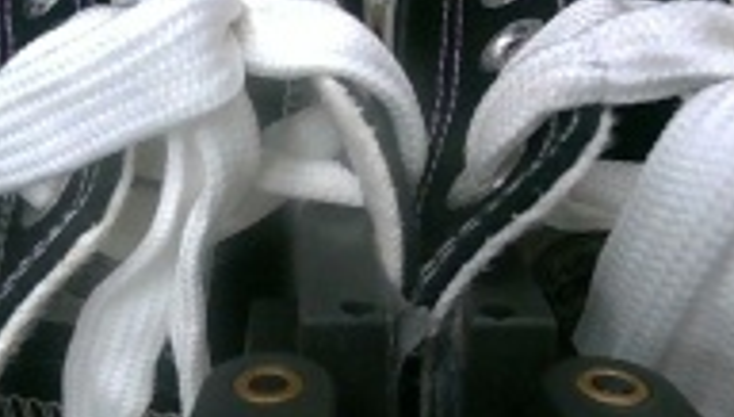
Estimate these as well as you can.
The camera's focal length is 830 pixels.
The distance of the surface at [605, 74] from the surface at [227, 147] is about 4.1cm.
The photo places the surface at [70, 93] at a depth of 8.2cm.
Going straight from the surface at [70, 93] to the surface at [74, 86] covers 0.1cm.
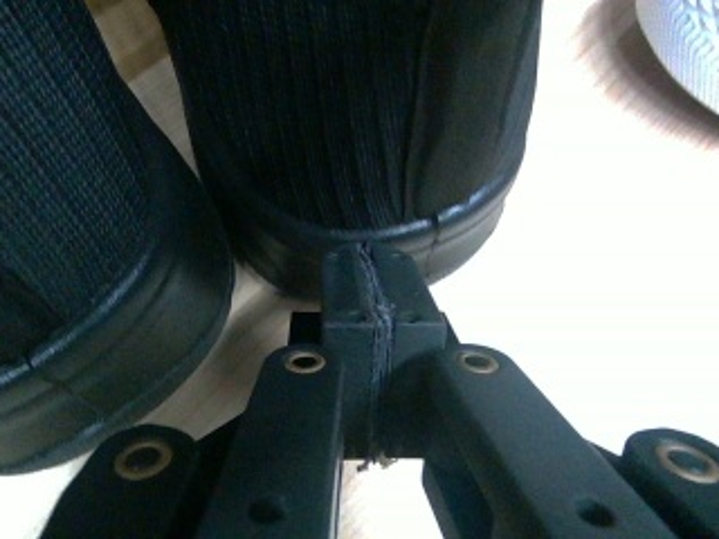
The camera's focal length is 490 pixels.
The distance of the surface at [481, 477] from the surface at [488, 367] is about 2.0cm.
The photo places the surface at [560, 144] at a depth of 16.5cm.
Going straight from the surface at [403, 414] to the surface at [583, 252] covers 9.7cm.
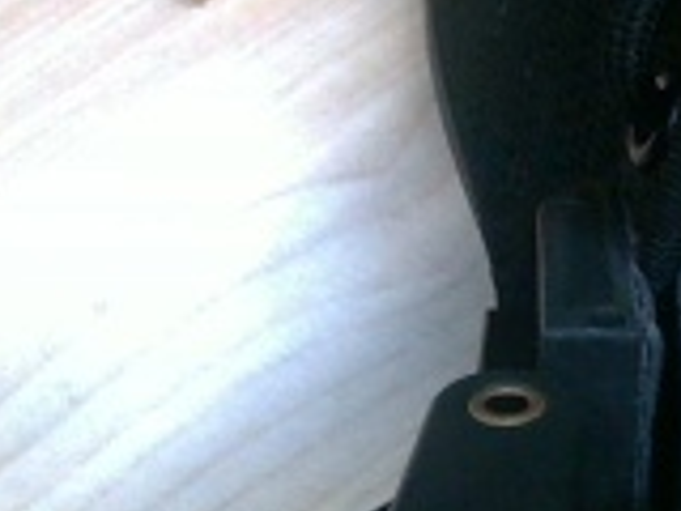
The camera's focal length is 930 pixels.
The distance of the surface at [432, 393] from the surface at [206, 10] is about 10.2cm.
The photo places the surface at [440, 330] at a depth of 19.0cm.
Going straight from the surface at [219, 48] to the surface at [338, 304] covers 6.6cm.
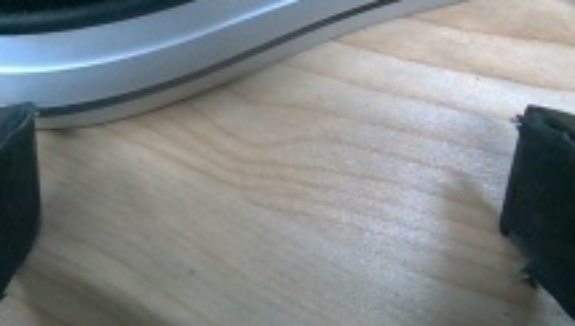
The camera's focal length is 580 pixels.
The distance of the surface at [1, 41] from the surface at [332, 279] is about 6.5cm.
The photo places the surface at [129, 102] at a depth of 10.0cm.
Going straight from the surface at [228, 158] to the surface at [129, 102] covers 2.1cm.
